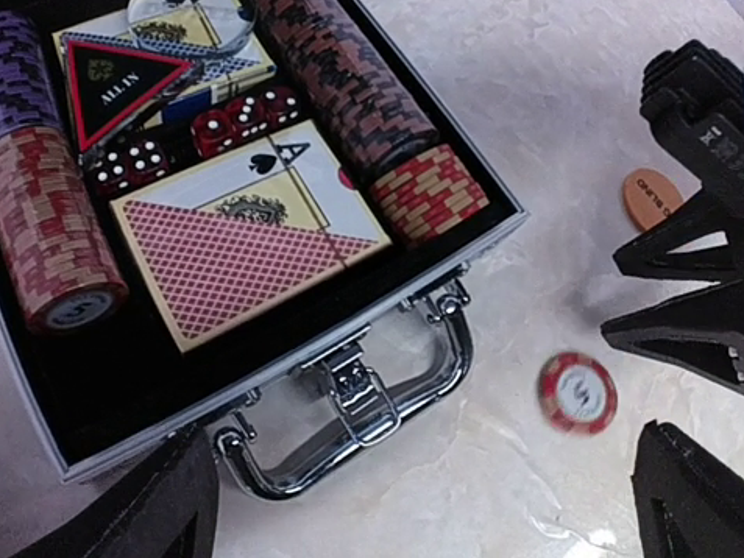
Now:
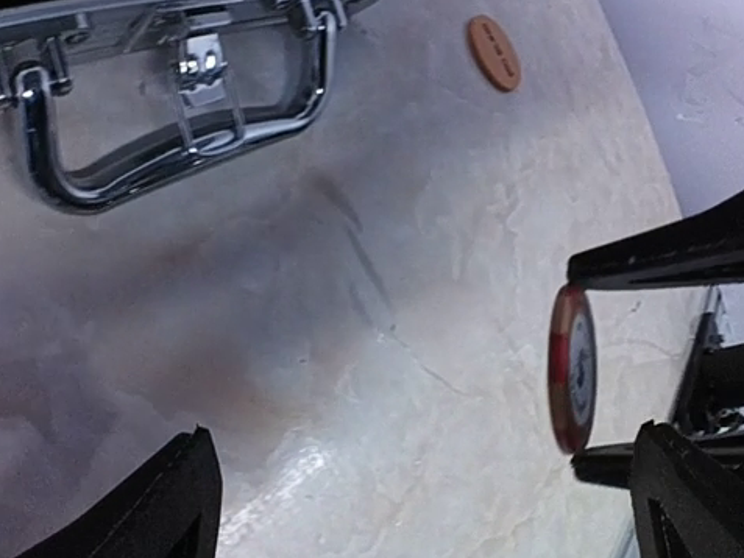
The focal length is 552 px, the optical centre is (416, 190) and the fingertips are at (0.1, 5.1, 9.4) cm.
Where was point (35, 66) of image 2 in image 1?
[228, 431]
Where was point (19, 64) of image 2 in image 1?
[218, 431]
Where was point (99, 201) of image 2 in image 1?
[298, 490]
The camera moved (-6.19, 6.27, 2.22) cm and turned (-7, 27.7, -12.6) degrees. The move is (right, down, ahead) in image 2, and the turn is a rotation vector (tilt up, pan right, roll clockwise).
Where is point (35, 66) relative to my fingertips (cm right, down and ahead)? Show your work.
In image 1: (228, 431)
Lens distortion: too large to triangulate
Depth ~ 9.2 cm
Right of the camera ~ -7.8 cm
Down from the camera ~ -2.6 cm
Offset = (right, down, depth) - fingertips = (-7.8, -2.6, 9.2) - (0.1, 5.1, 9.4) = (-7.9, -7.7, -0.2) cm
Would closing now pinch that exact spot? no
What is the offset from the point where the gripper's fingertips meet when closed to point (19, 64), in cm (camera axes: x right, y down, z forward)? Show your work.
In image 1: (218, 431)
Lens distortion: too large to triangulate
Depth ~ 9.0 cm
Right of the camera ~ -8.1 cm
Down from the camera ~ -2.6 cm
Offset = (right, down, depth) - fingertips = (-8.1, -2.6, 9.0) - (0.1, 5.1, 9.4) = (-8.2, -7.7, -0.4) cm
Would closing now pinch that exact spot? no
